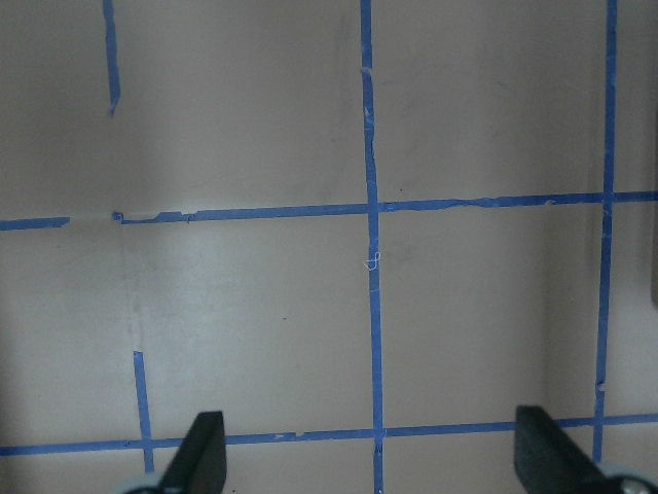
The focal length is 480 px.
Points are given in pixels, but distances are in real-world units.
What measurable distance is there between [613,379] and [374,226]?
0.995 ft

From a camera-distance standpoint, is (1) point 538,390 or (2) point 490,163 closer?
(2) point 490,163

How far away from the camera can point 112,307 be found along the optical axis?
0.485 meters

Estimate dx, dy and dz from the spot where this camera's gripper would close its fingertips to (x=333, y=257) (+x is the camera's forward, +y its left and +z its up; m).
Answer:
(0.323, 0.009, 0.047)

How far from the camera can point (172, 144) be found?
0.465 meters

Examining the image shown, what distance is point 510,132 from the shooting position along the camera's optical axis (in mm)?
470

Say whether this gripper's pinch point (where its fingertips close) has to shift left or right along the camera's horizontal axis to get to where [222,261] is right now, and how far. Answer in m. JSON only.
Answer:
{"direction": "left", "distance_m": 0.121}

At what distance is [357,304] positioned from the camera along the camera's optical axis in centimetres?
49.0

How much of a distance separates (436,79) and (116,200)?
33.4 cm

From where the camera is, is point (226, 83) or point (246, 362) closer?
point (226, 83)

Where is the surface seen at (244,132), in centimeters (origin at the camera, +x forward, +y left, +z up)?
(46.5, 8.5, 11.2)

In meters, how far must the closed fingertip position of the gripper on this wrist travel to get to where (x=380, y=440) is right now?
0.383

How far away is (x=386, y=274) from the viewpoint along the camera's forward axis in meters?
0.487

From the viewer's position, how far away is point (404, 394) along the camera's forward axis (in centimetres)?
50.4

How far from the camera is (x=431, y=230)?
1.580ft

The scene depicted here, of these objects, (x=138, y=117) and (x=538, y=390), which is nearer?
(x=138, y=117)

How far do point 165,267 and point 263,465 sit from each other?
0.236 m

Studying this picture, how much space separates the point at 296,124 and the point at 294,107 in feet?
0.051

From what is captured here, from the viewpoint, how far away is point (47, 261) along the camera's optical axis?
0.477 metres

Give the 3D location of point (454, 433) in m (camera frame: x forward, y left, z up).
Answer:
(0.511, -0.132, -0.199)

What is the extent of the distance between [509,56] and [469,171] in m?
0.115

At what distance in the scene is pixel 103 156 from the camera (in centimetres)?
46.5

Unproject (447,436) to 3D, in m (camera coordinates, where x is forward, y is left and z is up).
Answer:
(0.511, -0.125, -0.203)

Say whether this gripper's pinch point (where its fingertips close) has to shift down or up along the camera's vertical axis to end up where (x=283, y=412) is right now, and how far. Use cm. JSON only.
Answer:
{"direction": "down", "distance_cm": 11.6}

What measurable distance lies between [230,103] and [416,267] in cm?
24.4
